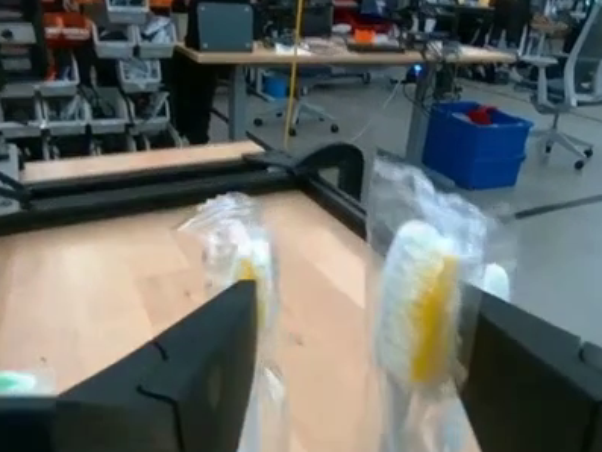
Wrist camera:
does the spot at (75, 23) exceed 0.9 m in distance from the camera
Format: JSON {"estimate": true}
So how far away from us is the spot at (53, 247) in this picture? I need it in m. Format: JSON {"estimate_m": 0.41}
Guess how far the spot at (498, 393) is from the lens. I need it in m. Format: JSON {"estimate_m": 0.08}
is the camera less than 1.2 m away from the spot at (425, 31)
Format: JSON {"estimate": false}
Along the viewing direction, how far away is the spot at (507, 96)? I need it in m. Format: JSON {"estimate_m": 3.76}
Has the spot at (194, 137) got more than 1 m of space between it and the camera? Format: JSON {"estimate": true}
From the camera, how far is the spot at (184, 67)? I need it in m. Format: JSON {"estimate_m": 2.15}
